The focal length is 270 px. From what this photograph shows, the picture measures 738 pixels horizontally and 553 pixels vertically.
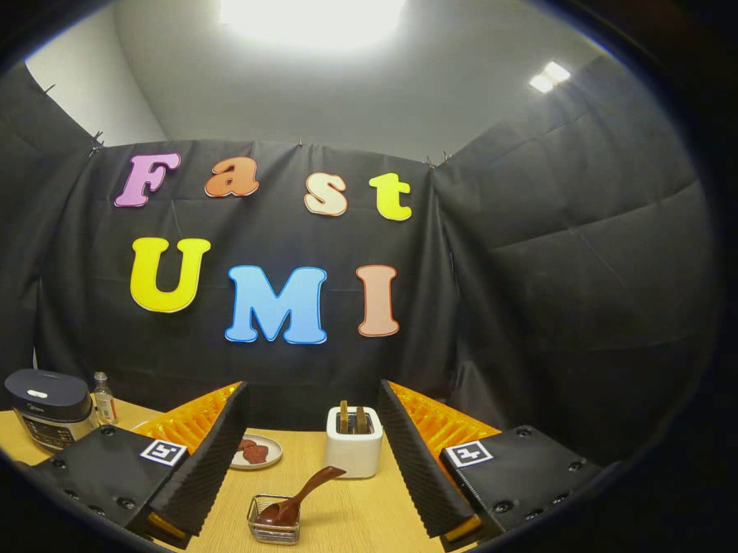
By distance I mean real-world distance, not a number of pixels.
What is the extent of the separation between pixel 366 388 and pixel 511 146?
1.23m

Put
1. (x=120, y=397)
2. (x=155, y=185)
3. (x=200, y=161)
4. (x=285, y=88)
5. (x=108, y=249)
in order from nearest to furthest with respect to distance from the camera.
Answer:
1. (x=120, y=397)
2. (x=108, y=249)
3. (x=155, y=185)
4. (x=200, y=161)
5. (x=285, y=88)

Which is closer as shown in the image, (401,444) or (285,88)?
(401,444)

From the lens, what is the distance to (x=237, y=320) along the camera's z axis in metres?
0.86

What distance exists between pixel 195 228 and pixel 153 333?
0.51m

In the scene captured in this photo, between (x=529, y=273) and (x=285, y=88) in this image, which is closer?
(x=529, y=273)

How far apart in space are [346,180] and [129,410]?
57.92 inches

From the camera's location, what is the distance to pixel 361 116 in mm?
2430

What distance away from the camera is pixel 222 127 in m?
2.42

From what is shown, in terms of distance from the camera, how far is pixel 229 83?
1757 millimetres

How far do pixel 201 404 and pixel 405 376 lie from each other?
41.69 inches

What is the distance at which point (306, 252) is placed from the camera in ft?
3.37

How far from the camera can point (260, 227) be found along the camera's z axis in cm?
98.7

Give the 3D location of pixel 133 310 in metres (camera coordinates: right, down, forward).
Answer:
(-0.875, 0.157, 0.697)

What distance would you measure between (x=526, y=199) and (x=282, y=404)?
3.919ft

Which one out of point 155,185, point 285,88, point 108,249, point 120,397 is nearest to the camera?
point 120,397

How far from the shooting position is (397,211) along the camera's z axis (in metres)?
1.25

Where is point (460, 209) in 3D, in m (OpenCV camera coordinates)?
(0.425, -0.336, 1.109)

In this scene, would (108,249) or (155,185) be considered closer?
(108,249)

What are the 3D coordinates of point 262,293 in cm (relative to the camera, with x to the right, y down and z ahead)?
(-39.0, 7.3, 92.1)

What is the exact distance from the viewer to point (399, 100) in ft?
7.13

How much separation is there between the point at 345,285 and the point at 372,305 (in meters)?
0.14

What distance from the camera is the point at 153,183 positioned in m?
0.85
